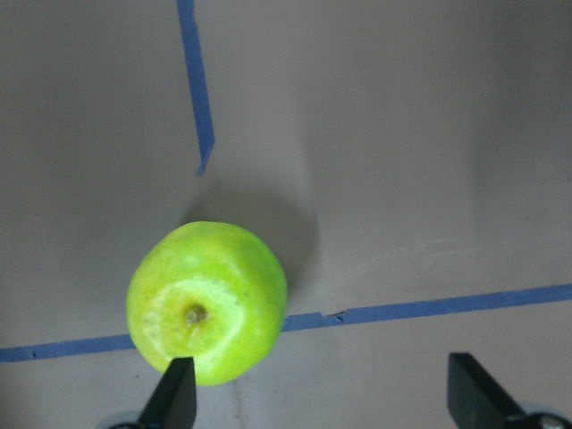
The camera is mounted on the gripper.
| fingertip approach offset of the green apple (cm) | 4.2 |
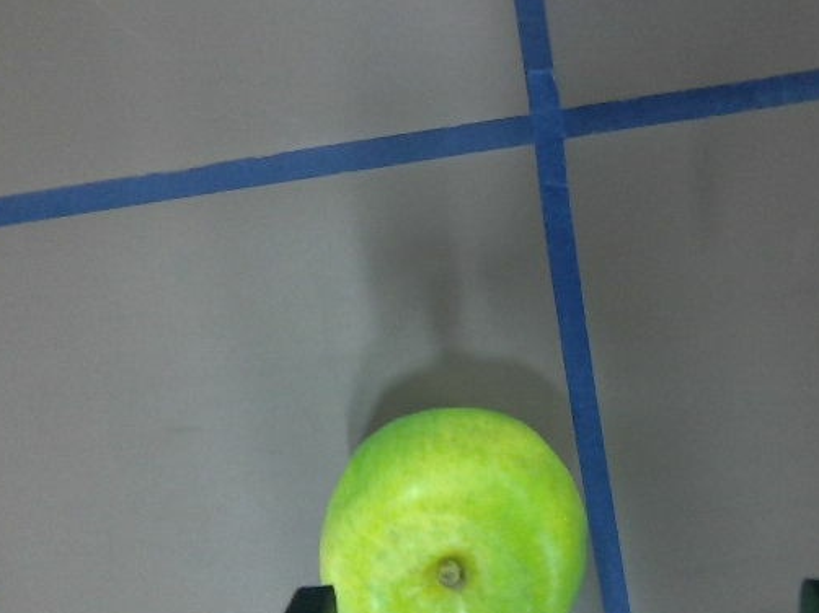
| fingertip approach offset of the green apple (cm) | 5.0 |
